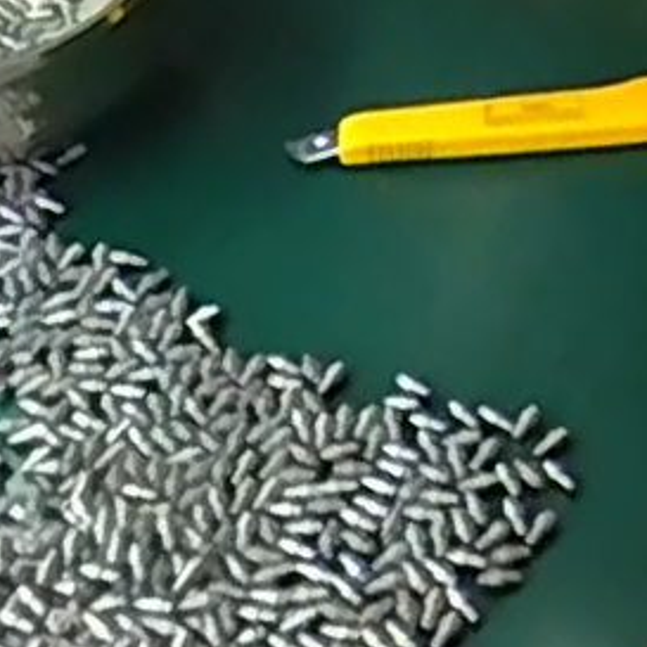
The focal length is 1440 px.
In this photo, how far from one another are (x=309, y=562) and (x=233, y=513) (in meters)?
0.025

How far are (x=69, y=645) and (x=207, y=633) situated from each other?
32mm

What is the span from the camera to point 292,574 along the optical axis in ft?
1.174

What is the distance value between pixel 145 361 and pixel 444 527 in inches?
3.96

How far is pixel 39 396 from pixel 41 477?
0.027m

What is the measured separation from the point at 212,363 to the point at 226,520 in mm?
50

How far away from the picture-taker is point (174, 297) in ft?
1.371

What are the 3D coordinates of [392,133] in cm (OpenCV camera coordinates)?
(2.1, -5.8, 43.6)

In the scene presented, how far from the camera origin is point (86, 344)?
413 mm

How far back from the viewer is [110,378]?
1.328ft

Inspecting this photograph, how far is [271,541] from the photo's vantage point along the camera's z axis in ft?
1.198

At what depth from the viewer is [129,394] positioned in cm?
40.1

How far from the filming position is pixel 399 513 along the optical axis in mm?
363

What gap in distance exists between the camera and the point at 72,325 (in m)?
0.419

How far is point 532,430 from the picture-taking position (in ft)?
1.222

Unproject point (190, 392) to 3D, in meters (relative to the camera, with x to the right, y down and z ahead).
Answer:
(-0.036, 0.018, 0.398)

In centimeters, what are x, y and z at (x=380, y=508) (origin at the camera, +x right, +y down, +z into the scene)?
(1.4, 4.6, 36.5)

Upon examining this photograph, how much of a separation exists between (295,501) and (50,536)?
62 mm
